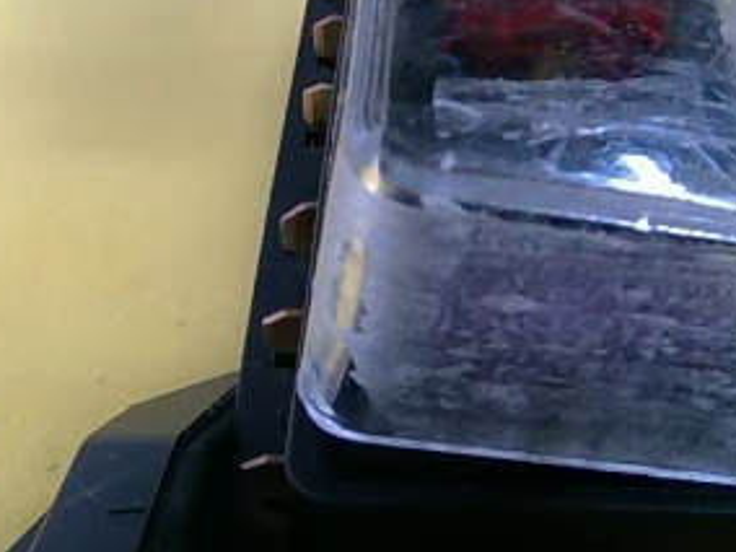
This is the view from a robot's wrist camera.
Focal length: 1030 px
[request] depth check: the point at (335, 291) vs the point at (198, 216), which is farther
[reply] The point at (198, 216).
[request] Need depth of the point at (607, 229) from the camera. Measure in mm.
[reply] 56 millimeters.
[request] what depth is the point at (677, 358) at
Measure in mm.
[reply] 60 millimeters.
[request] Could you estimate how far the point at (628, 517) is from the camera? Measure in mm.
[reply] 66 millimeters.
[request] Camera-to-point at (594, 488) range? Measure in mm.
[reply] 67 millimeters.
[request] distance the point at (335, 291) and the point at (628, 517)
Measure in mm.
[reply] 25 millimeters.
